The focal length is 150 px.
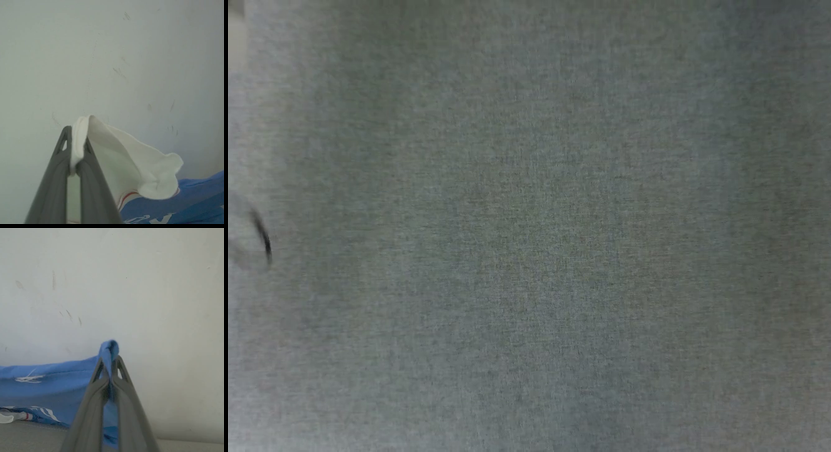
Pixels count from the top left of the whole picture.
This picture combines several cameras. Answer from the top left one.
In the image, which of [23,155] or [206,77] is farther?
[206,77]

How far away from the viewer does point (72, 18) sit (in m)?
0.238

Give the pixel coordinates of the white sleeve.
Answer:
(139,161)

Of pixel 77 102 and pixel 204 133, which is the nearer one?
pixel 77 102

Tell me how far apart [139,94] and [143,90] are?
0.012 metres

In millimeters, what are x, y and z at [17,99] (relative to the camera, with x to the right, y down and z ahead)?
(-156, -21, 230)

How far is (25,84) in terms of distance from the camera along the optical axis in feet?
0.757

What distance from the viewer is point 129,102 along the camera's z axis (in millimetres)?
323

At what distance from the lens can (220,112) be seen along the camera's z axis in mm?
446

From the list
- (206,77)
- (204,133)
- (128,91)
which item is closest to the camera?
(128,91)

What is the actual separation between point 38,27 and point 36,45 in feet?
0.091

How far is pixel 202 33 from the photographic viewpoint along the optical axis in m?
0.361

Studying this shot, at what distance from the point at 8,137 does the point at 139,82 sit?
10.49 inches

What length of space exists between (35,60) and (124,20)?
0.174 metres

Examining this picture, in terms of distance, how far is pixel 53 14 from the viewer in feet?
0.734

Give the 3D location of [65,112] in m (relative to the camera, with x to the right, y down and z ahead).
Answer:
(-0.084, 0.001, 0.272)

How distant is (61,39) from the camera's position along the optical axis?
238 millimetres

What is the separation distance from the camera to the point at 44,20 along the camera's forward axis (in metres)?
0.220
